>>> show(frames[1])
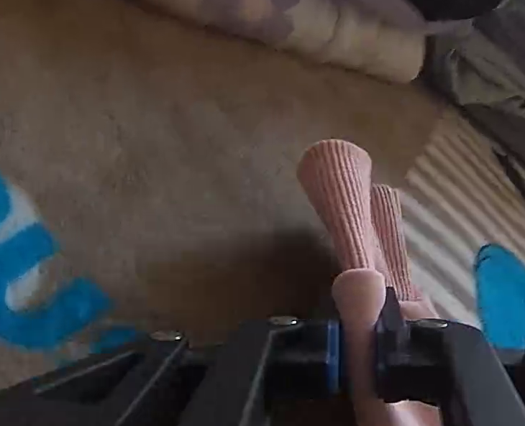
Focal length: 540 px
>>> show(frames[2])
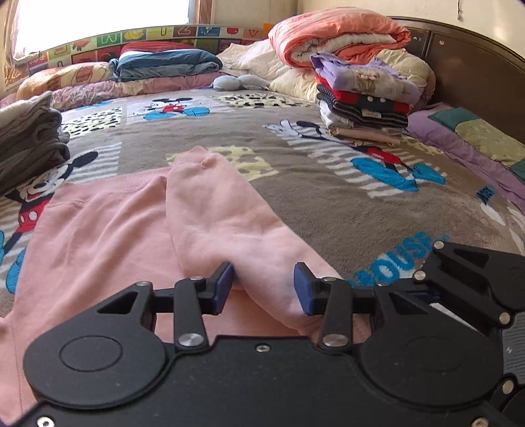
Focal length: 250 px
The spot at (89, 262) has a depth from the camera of seventeen centimetres.
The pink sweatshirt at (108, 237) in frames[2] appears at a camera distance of nineteen centimetres.
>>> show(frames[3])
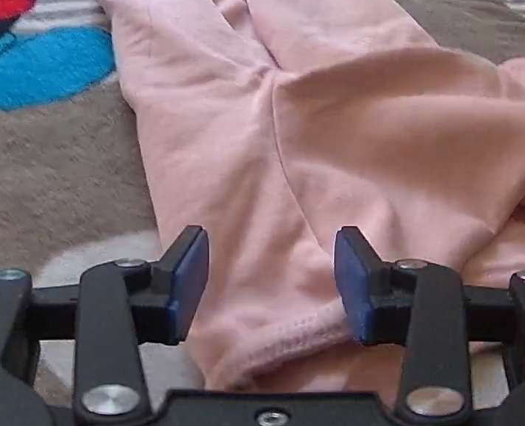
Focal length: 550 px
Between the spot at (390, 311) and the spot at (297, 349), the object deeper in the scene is the spot at (297, 349).
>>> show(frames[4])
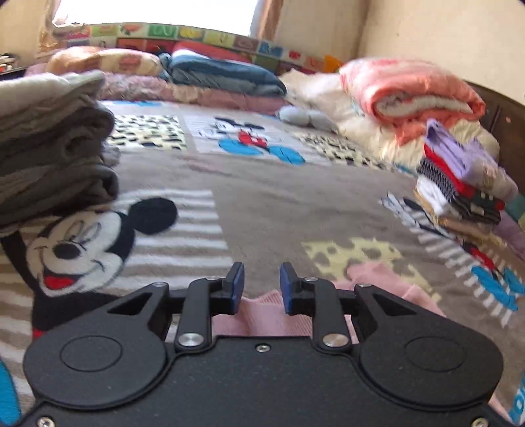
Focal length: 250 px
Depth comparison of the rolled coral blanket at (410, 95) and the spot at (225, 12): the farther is the spot at (225, 12).
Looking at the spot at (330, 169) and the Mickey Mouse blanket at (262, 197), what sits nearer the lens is the Mickey Mouse blanket at (262, 197).
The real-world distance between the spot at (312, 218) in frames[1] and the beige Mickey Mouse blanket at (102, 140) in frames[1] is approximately eight centimetres.
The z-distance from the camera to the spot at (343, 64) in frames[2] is forty-eight centimetres.
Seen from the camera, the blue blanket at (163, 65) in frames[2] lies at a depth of ninety-nine centimetres.
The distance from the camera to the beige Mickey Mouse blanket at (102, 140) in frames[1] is sixteen centimetres.
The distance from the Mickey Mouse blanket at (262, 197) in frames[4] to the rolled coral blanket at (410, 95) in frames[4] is seventy-eight centimetres.
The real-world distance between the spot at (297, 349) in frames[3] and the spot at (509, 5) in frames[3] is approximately thirty-nine centimetres.
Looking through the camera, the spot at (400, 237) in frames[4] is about thirty-three centimetres away.
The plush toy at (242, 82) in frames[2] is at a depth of one hundred centimetres.
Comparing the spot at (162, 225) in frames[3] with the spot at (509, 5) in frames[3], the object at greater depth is the spot at (509, 5) in frames[3].
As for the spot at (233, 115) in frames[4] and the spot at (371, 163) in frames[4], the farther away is the spot at (233, 115) in frames[4].
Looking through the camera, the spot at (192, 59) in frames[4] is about eighty-six centimetres away.
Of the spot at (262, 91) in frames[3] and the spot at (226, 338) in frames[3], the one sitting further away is the spot at (262, 91) in frames[3].
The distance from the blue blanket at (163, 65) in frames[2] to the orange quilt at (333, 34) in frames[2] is eighty-one centimetres.
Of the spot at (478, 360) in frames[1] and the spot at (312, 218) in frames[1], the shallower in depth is the spot at (478, 360) in frames[1].
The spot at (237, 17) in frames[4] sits one hundred twenty-four centimetres from the camera.
